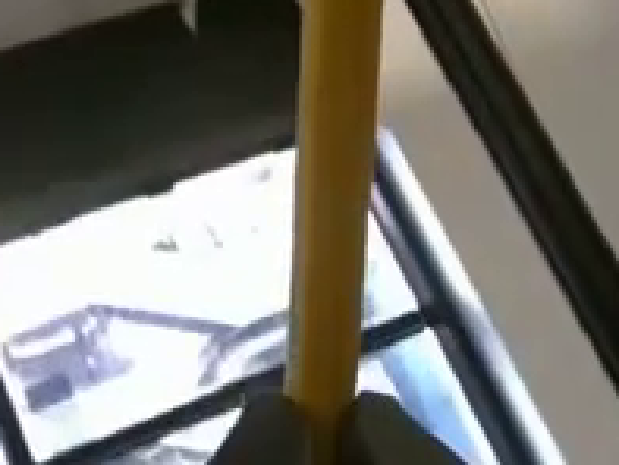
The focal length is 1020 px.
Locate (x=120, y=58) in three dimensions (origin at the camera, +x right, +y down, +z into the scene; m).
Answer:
(-0.624, -0.570, 3.297)

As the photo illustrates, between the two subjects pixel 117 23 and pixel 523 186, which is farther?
pixel 117 23

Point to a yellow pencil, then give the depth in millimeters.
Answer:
[331, 54], 88 millimeters

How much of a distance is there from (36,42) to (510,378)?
1.857 meters

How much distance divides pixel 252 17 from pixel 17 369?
1423 mm

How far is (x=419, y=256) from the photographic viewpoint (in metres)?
3.627

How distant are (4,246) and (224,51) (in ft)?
3.224

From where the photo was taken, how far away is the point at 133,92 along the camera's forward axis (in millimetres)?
3269

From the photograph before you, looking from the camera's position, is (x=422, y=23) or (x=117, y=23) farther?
(x=117, y=23)

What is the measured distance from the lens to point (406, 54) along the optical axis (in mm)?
3498

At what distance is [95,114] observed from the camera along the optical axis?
320.9cm

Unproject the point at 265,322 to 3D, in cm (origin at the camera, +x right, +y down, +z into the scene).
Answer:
(-15.0, 28.6, 324.6)

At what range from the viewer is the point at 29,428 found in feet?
9.675

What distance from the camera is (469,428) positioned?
3.547 meters

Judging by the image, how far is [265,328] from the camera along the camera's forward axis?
323.8cm

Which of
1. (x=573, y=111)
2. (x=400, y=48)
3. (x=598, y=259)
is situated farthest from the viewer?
(x=400, y=48)

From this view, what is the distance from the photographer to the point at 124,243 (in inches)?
125.24

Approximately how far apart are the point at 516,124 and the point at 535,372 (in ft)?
8.584
